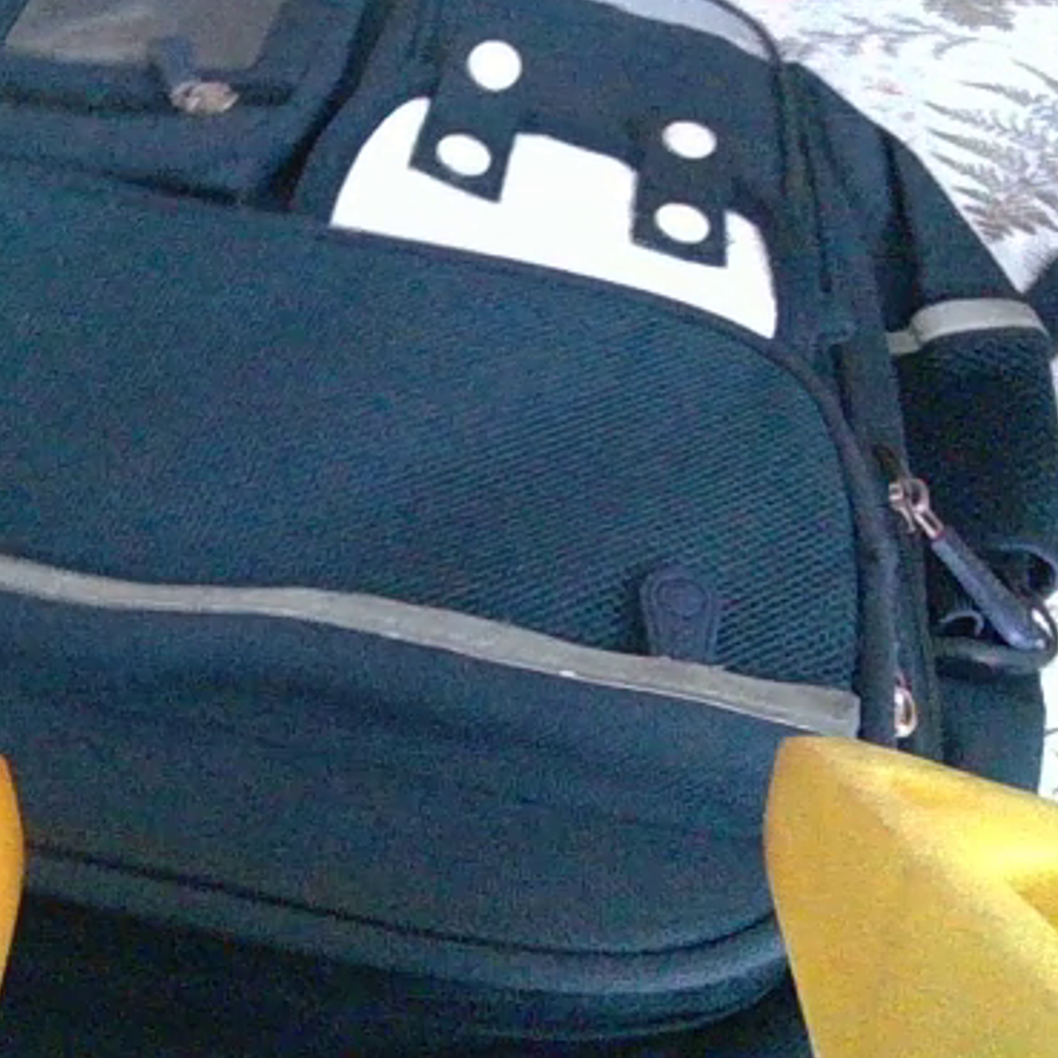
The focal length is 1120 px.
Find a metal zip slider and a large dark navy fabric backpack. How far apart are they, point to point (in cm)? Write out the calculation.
Metal zip slider: pixel (1022, 620), depth ≈ 24.3 cm
Large dark navy fabric backpack: pixel (356, 405), depth ≈ 21.8 cm
Gap in the image plane ≈ 15.3 cm
Depth gap = 24.3 - 21.8 = 2.5 cm
Distance = √(gap in the image plane² + depth gap²) = √(15.3² + 2.5²) = 15.5 cm
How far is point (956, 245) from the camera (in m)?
0.332
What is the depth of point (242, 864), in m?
0.162
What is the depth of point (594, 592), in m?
0.191
